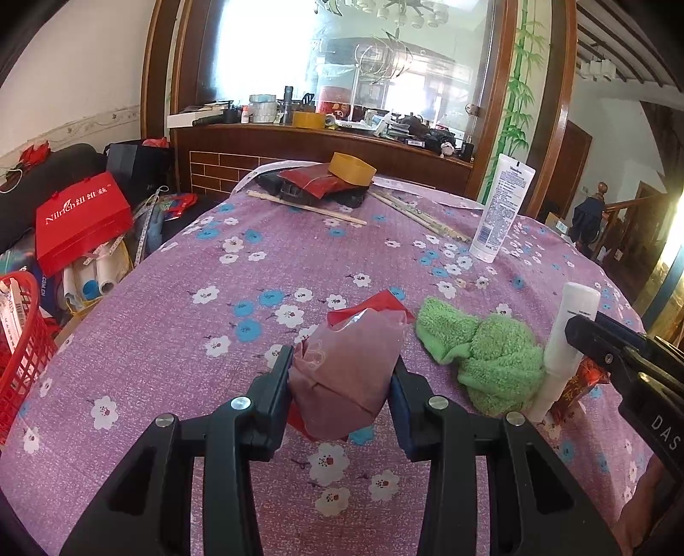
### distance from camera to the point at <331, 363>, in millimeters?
The point at <331, 363> sits 92 millimeters from the camera.

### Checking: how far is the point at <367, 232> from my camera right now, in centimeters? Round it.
The estimated depth of the point at <367, 232> from the camera is 35 centimeters.

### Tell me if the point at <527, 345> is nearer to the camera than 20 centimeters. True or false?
true

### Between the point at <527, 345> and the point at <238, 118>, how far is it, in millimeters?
The vector from the point at <238, 118> to the point at <527, 345> has a length of 1033 millimeters.

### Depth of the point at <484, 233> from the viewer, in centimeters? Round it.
The depth of the point at <484, 233> is 33 centimeters.

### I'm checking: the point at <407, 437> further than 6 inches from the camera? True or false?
false

